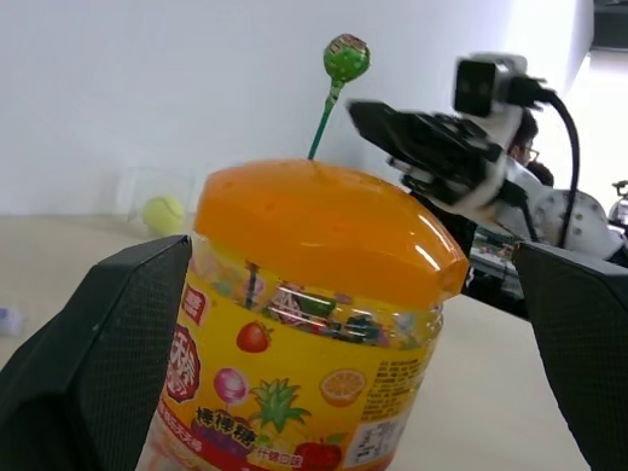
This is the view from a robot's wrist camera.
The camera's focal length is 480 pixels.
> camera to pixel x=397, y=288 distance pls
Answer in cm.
18.2 cm
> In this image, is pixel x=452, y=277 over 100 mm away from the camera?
yes
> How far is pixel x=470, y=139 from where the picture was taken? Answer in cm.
32.9 cm
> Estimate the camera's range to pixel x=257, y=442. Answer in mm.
190 mm
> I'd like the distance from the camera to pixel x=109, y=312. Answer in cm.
6.5 cm
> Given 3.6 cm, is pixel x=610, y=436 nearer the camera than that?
no
